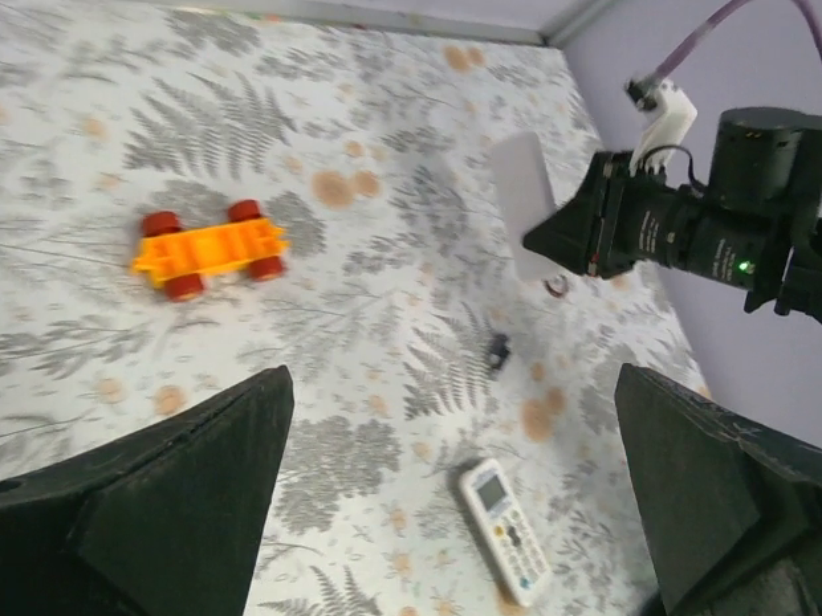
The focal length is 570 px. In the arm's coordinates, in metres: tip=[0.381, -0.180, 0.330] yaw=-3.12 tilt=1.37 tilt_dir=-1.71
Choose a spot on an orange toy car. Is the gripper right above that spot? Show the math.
Orange toy car: pixel (182, 256)
Going straight down, the gripper lands at: (167, 494)
Gap right in the picture ≈ -0.029 m (measured in the arm's xy plane; from this camera angle, the point appears right of the landing spot)
Gap up in the picture ≈ 0.159 m
Picture right, in the arm's axes = (cos(yaw), sin(yaw)) = (cos(-3.12), sin(-3.12)) = (-1.000, -0.022)
Picture up, in the arm's axes = (-sin(yaw), cos(yaw)) = (0.022, -1.000)
Move = gap right * picture right + gap up * picture up = -0.029 * (-1.000, -0.022) + 0.159 * (0.022, -1.000) = (0.032, -0.158) m
Target = tip + move = (0.381, -0.180) + (0.032, -0.158) = (0.413, -0.338) m
Length of the move = sqrt(0.032^2 + (-0.158)^2) = 0.161 m
Lined up (within 0.02 m)? 0.161 >= 0.02, so no
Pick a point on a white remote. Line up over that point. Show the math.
White remote: pixel (495, 506)
Going straight down, the gripper lands at: (167, 494)
Gap right in the picture ≈ 0.270 m
Gap up in the picture ≈ 0.009 m (measured in the arm's xy plane; from this camera angle, the point appears below the landing spot)
Picture right, in the arm's axes = (cos(yaw), sin(yaw)) = (cos(-3.12), sin(-3.12)) = (-1.000, -0.022)
Picture up, in the arm's axes = (-sin(yaw), cos(yaw)) = (0.022, -1.000)
Move = gap right * picture right + gap up * picture up = 0.270 * (-1.000, -0.022) + 0.009 * (0.022, -1.000) = (-0.270, -0.015) m
Target = tip + move = (0.381, -0.180) + (-0.270, -0.015) = (0.111, -0.195) m
Length of the move = sqrt((-0.270)^2 + (-0.015)^2) = 0.270 m
Lined up already (within 0.02 m)? 0.270 >= 0.02, so no
